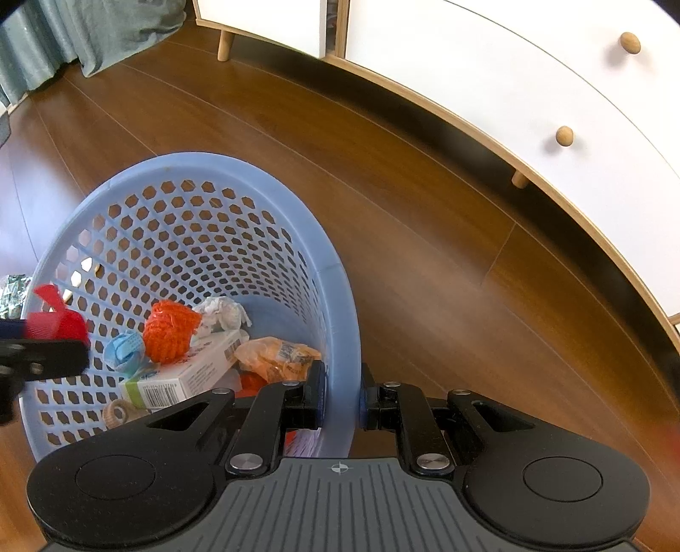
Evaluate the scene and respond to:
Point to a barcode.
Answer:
(161, 395)

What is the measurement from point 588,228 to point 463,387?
0.853 ft

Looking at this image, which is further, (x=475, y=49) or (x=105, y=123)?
(x=105, y=123)

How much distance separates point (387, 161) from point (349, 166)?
0.06 metres

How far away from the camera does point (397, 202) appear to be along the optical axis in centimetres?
42.3

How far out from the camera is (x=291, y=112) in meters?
0.48

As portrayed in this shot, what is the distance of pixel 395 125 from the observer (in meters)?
0.47

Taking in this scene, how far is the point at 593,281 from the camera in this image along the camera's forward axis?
400mm

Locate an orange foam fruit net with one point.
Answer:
(169, 329)

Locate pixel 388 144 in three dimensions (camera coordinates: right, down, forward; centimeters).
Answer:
(8.9, -24.8, 46.0)

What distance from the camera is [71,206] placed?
1.359ft

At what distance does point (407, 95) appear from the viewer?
346 mm

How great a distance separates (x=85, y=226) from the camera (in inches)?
6.56

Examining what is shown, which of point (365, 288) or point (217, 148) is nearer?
point (365, 288)

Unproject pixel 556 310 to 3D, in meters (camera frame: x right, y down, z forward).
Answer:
(0.329, 0.018, 0.382)

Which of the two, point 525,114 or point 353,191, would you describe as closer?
point 525,114

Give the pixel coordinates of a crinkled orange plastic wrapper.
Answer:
(276, 354)

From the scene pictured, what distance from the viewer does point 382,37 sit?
29.2 cm

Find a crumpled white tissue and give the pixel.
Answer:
(223, 314)

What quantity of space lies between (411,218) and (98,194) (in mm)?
370

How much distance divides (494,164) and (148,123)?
0.66 m
